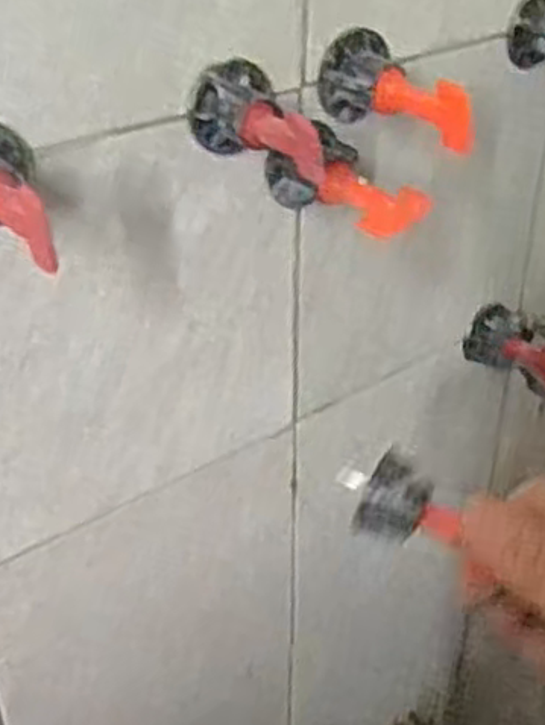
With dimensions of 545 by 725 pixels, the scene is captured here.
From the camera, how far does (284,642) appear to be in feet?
1.663

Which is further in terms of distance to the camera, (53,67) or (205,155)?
(205,155)

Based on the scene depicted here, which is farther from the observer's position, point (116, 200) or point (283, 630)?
point (283, 630)

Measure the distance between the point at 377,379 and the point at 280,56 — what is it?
17.1 centimetres

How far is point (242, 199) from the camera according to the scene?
0.349 metres

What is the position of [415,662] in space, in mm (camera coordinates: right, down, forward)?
(92, 194, 617)

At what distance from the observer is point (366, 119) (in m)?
0.371

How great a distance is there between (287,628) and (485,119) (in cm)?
27.3

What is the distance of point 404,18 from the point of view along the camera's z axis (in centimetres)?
35.7

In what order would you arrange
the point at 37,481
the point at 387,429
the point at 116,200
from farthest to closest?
the point at 387,429 → the point at 37,481 → the point at 116,200

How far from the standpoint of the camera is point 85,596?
39.5cm

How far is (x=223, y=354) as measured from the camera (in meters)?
0.380

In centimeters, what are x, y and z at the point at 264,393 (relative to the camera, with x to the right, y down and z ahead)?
(-0.3, 1.3, 40.6)

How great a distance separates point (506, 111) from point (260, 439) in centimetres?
18.0

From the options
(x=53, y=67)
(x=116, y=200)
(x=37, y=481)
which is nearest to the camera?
(x=53, y=67)

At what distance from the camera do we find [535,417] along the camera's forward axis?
0.520m

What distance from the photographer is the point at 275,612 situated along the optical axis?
1.600ft

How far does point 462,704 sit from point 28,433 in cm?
48.0

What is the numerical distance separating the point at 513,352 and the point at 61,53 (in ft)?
0.886

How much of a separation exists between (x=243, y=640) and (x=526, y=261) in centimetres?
23.8

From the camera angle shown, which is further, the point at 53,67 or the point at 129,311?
the point at 129,311

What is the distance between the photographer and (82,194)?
30.9cm

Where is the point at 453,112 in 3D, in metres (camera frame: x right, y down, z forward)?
(0.060, -0.083, 0.322)
